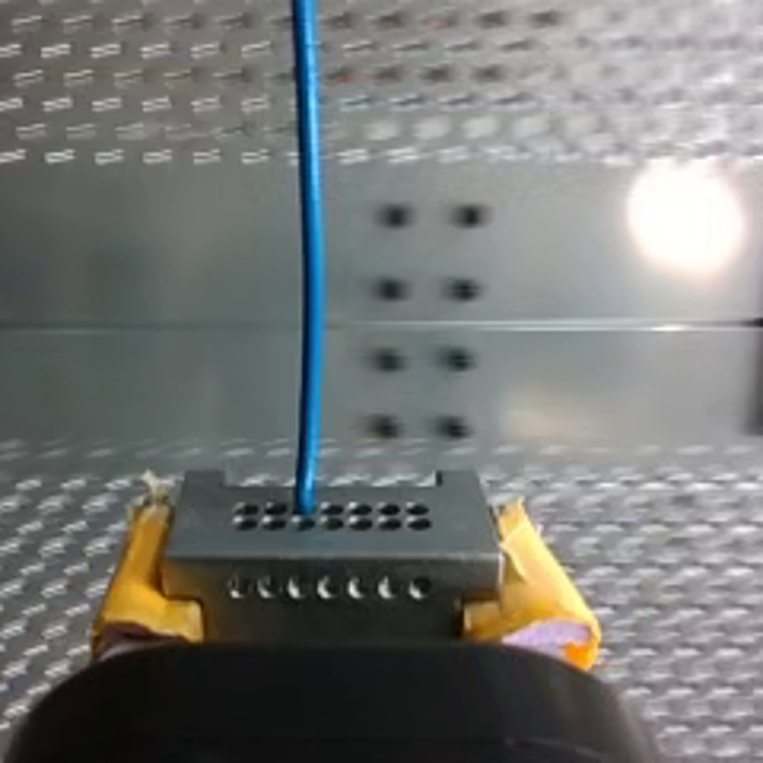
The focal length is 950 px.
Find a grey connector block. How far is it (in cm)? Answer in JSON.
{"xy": [367, 570], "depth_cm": 11.7}
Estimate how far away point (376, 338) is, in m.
0.408
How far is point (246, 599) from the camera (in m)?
0.119
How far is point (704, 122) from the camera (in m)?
0.384
